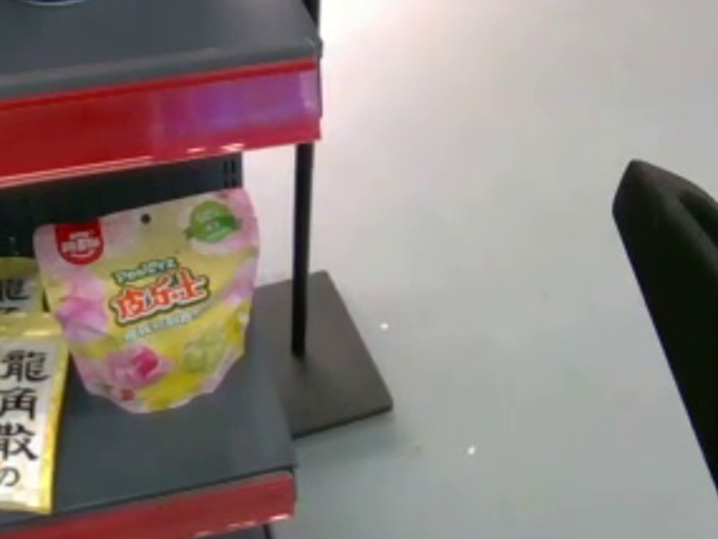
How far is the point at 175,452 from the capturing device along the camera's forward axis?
0.741m

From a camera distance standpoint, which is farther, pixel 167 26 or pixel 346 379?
pixel 346 379

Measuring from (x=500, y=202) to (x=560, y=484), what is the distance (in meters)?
0.615

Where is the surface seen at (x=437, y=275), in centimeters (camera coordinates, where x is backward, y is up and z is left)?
(-163.5, -1.1, -14.5)

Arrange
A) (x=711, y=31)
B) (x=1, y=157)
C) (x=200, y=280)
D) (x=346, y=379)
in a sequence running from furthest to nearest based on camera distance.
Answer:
(x=711, y=31), (x=346, y=379), (x=200, y=280), (x=1, y=157)

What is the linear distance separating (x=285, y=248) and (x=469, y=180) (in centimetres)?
44.2

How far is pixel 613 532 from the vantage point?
1357 mm

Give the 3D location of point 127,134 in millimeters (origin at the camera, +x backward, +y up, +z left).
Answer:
(-387, 65, 112)

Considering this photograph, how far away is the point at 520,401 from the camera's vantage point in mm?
1482

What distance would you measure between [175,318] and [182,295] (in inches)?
0.98

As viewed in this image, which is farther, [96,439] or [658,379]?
[658,379]

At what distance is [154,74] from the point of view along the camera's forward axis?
382 millimetres

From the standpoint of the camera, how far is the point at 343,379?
4.648 ft

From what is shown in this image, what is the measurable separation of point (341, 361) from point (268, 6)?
1.050 meters

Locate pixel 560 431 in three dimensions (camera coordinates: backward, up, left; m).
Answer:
(-1.453, -0.267, -0.326)

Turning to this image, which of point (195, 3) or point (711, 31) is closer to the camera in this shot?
point (195, 3)

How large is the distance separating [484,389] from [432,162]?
0.562m

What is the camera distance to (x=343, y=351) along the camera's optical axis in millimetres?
1446

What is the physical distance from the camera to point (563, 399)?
1496 mm

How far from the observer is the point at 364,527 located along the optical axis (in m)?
1.306

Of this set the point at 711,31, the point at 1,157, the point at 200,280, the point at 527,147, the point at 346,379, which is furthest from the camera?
the point at 711,31

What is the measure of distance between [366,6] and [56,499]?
5.806 feet

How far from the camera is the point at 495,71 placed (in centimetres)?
205.4
